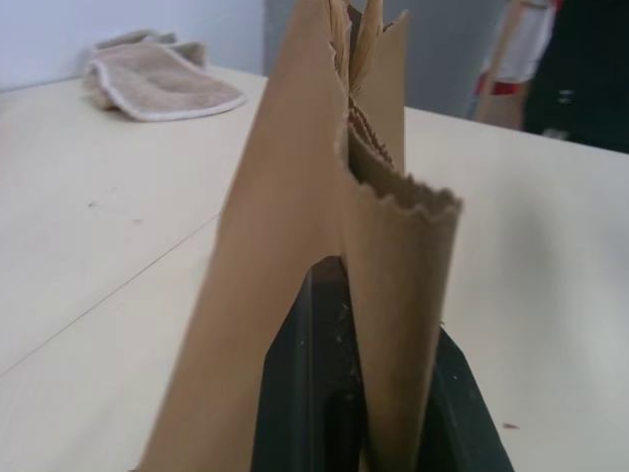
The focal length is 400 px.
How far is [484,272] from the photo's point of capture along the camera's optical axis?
28.7 centimetres

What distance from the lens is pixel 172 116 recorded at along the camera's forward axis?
1.573 ft

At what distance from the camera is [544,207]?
0.37 meters

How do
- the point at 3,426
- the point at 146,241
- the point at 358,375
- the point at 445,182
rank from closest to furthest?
the point at 358,375 → the point at 3,426 → the point at 146,241 → the point at 445,182

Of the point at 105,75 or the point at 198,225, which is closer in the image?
the point at 198,225

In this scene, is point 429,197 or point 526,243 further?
point 526,243

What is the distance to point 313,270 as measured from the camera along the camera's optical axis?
0.08 metres

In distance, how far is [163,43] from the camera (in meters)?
0.61

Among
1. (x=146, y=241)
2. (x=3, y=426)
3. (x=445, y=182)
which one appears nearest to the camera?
(x=3, y=426)

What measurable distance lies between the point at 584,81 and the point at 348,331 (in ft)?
3.37

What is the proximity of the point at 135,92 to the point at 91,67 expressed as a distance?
67mm

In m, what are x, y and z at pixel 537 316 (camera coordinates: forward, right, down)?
(0.255, 0.145, 0.053)

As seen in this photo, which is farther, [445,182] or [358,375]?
[445,182]

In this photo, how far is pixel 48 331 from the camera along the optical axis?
0.711 feet

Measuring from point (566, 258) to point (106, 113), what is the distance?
512mm

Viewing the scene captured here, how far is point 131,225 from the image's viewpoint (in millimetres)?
302

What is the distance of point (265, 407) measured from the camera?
0.195 ft

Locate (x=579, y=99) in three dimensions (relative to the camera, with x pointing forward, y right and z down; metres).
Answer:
(0.850, 0.576, -0.298)

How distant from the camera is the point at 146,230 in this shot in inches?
11.71

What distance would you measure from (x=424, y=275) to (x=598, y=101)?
40.19 inches

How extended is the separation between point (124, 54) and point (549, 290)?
56.0 cm

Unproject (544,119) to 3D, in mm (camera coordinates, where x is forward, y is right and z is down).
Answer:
(881, 517, -262)

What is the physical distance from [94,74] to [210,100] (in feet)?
0.46
